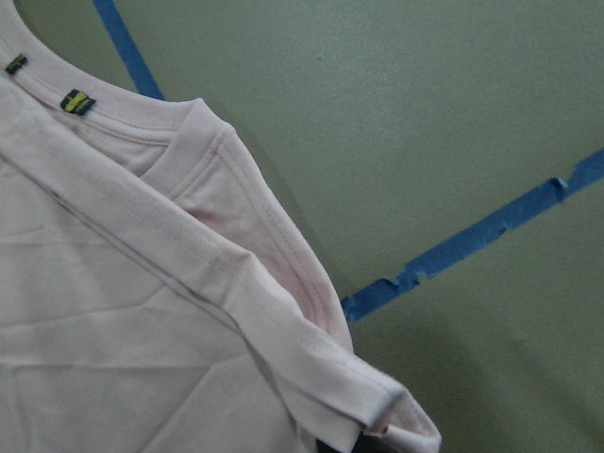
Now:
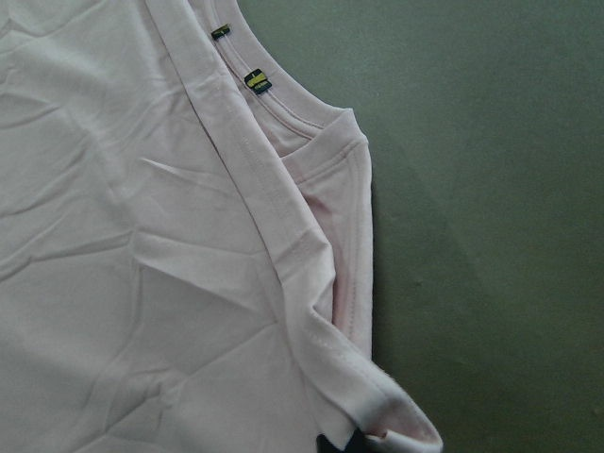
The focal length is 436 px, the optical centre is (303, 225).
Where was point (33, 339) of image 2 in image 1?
out of view
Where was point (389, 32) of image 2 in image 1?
out of view
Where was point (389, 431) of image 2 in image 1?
moved
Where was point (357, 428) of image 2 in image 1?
moved
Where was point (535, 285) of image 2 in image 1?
out of view
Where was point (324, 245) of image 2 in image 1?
moved
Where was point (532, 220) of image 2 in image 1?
out of view
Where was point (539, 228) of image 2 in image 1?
out of view
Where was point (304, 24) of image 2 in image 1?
out of view
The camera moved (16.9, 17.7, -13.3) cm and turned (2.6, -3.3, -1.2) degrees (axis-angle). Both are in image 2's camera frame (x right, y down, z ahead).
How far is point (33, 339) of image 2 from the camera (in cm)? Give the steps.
In image 1: out of view, so can't triangulate
Depth ≈ 24.9 cm
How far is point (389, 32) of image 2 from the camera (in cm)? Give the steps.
In image 1: out of view, so can't triangulate
Depth ≈ 25.8 cm
